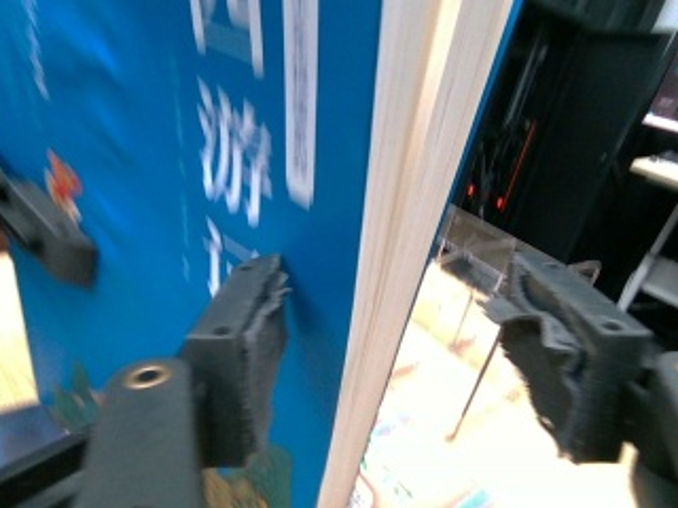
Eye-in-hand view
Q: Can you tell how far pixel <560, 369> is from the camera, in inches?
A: about 2.9 in
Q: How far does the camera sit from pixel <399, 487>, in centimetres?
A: about 32.0 cm
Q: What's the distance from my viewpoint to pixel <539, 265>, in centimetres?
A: about 9.0 cm
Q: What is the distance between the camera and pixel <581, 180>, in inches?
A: about 66.2 in
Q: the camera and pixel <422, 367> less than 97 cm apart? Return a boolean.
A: true
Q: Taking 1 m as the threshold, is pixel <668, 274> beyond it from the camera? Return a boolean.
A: true
